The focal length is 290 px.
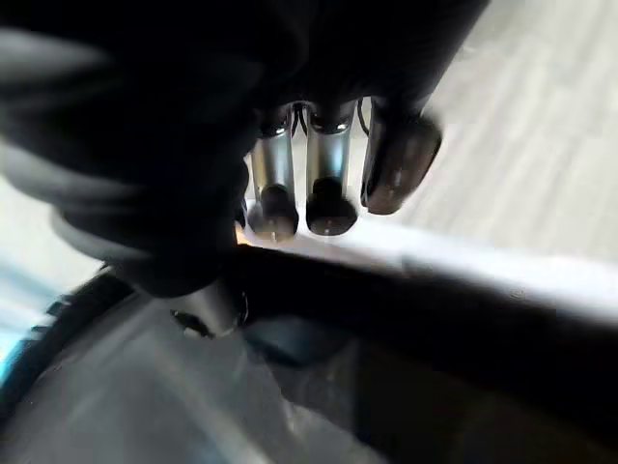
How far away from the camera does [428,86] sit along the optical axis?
7.0 cm

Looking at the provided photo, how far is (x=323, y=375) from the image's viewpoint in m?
0.162

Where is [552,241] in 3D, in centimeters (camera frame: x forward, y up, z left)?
(51.1, 0.4, -43.9)

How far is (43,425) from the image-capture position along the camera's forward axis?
14.1 cm

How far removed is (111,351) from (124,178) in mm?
155

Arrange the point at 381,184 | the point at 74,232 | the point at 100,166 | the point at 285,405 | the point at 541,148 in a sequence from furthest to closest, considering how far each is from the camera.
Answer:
1. the point at 541,148
2. the point at 285,405
3. the point at 381,184
4. the point at 74,232
5. the point at 100,166

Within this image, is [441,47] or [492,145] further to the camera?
[492,145]

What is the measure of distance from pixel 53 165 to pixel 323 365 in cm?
14.9

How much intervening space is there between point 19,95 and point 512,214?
2.361ft

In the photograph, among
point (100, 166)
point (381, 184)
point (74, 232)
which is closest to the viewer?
point (100, 166)

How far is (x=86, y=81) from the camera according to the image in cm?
3.7

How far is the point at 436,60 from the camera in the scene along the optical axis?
0.065 m

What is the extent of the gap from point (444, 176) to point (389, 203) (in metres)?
0.725

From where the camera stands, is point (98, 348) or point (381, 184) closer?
point (381, 184)

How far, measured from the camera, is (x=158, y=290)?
0.074 meters

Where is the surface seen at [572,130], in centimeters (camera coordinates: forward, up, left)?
(63.0, 24.5, -58.8)

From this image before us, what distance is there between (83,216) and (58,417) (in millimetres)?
141

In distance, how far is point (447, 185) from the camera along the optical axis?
73.6cm

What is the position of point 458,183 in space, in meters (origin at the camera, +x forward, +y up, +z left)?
(0.720, 0.148, -0.384)

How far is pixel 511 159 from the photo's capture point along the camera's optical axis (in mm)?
675

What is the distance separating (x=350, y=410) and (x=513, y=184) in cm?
67.9

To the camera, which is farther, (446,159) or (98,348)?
(446,159)

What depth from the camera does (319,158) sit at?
13.5 cm
